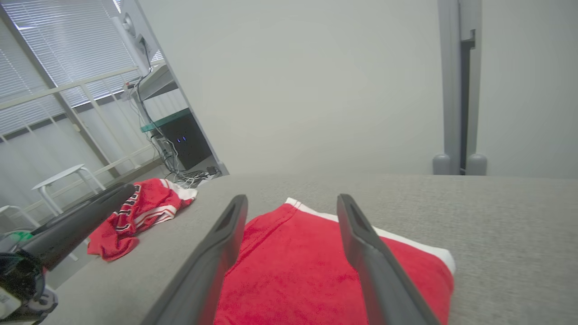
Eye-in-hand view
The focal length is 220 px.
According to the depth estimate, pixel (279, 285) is 15 cm from the camera.
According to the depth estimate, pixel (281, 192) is 39 cm from the camera.
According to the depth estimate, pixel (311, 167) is 82 cm from the camera.
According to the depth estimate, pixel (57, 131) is 245 cm from the camera.
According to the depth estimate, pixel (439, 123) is 52 cm from the camera.
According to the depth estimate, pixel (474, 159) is 51 cm from the camera.
